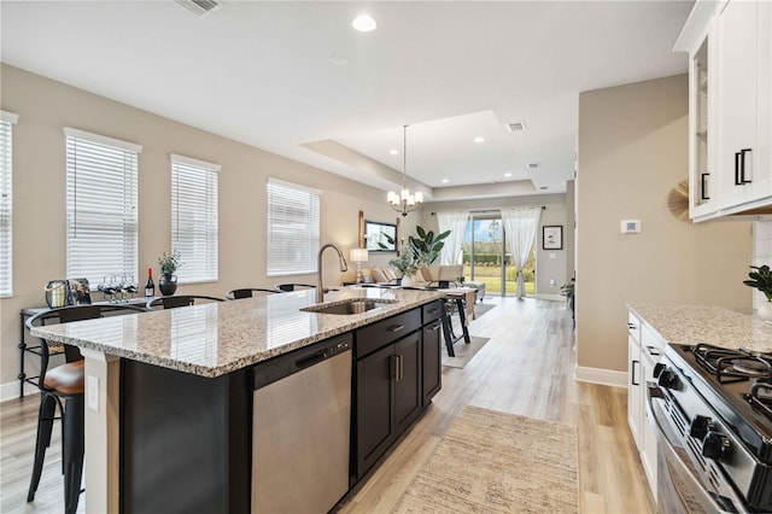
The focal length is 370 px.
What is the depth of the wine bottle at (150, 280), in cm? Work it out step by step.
Edge pixels: (149, 267), (149, 297)
Real size ~ 31.4 cm
Size in pixels = 297 - 267 = 30 px
Depth = focal length * real size / size in pixels = 370 * 31.4 / 30 = 387.3 cm
